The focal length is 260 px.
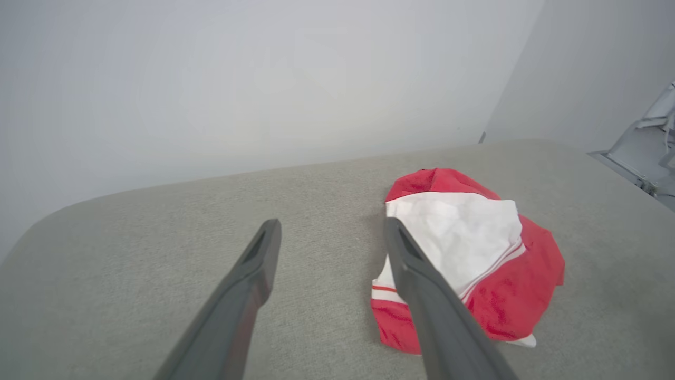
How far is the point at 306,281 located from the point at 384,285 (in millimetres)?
90

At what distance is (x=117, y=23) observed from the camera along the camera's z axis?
35.2 centimetres

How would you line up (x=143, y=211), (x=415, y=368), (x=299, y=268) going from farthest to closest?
(x=143, y=211)
(x=299, y=268)
(x=415, y=368)

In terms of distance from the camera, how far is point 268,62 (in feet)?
1.50

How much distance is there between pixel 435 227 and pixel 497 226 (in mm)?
55

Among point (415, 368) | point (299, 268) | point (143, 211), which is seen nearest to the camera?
point (415, 368)

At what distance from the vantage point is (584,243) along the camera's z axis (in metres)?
0.35

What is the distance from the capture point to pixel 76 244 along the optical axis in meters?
0.32

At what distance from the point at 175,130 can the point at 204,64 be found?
137 millimetres

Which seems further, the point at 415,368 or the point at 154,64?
the point at 154,64

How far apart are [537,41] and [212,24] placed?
2.463 feet

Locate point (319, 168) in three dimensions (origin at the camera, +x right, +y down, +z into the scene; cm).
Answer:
(-3.0, -2.5, 46.2)

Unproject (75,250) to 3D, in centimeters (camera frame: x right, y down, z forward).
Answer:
(-33.2, 8.8, 31.3)

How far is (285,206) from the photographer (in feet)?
1.25

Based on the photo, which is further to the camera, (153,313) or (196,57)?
(196,57)

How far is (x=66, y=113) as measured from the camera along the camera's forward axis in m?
0.40

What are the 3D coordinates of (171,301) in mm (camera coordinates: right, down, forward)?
(-175, 126, 268)

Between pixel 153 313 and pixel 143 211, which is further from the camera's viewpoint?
pixel 143 211

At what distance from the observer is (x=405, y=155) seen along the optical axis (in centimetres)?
50.8

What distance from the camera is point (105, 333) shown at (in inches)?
9.49

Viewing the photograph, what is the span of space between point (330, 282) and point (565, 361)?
0.831 ft

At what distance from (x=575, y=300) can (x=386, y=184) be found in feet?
0.91

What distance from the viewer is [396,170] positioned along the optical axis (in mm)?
460
